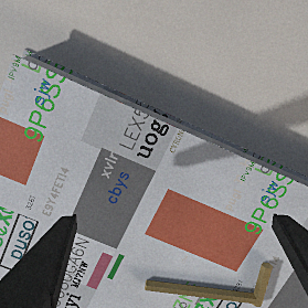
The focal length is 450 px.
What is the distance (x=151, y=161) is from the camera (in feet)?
0.540

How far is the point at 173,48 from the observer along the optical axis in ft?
0.547

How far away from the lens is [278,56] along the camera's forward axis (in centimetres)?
16.8

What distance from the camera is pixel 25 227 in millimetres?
174

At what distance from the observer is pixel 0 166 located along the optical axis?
0.165 metres

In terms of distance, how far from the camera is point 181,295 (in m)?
0.184

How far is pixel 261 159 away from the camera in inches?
7.08

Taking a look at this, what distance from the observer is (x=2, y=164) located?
165mm

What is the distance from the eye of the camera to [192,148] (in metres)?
0.163
